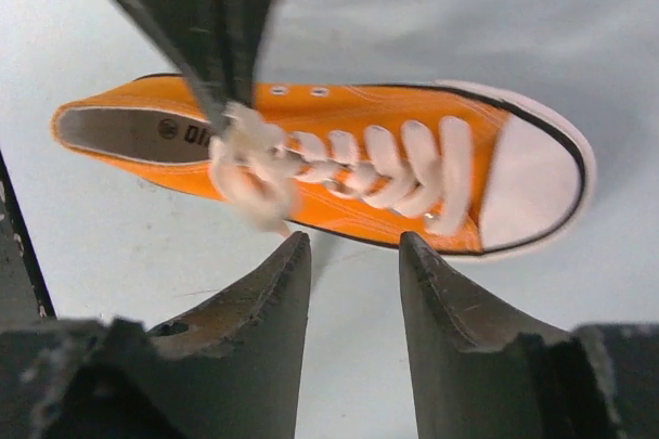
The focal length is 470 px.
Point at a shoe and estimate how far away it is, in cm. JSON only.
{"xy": [448, 162], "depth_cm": 19.6}
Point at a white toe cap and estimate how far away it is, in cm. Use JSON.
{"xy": [534, 181], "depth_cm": 20.5}
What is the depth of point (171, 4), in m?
0.11
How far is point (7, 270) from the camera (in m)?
0.32
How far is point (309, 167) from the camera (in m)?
0.20
